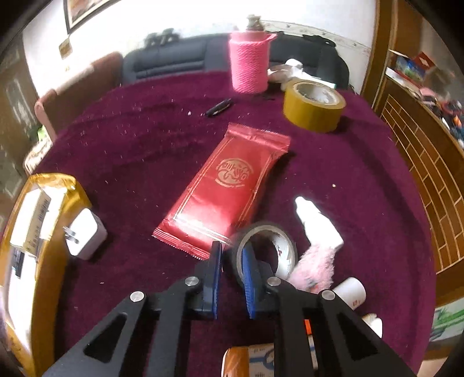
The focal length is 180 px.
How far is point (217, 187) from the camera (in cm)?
16.9
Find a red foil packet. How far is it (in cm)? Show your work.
Pixel: (226, 186)
Edge pixels: (198, 170), (255, 210)
Size in pixels = √((255 - 198)² + (210 - 170)²) = 70 px
Physical size ≈ 7.1 cm
Depth = focal length × physical size / size in pixels = 180 × 7.1 / 70 = 18.3 cm
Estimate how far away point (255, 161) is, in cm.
18.8
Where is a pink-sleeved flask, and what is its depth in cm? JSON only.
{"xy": [249, 61], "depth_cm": 26.8}
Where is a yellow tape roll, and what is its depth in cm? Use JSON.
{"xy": [313, 107], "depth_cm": 22.1}
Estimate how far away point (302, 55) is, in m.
0.89
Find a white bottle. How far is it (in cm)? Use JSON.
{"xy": [316, 220], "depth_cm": 14.7}
